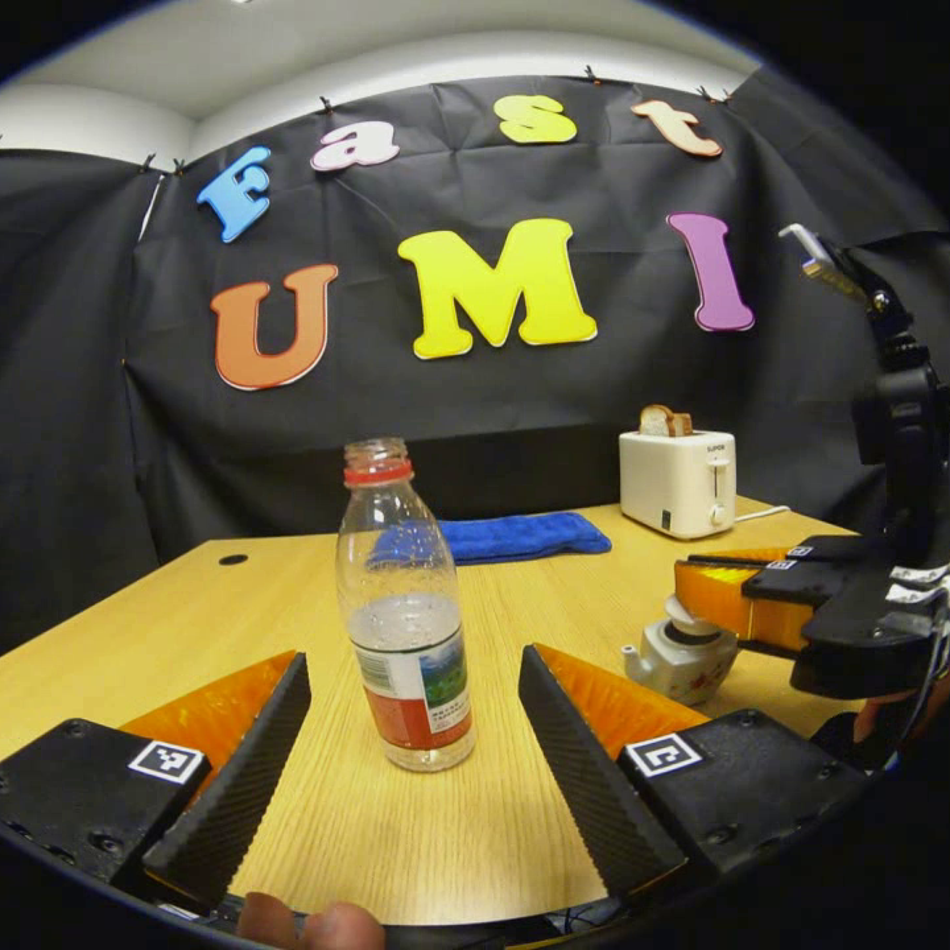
> Please work out how wide the bottle is.
0.051 metres.
> What's the distance to the teapot from the camera position?
0.177 metres.
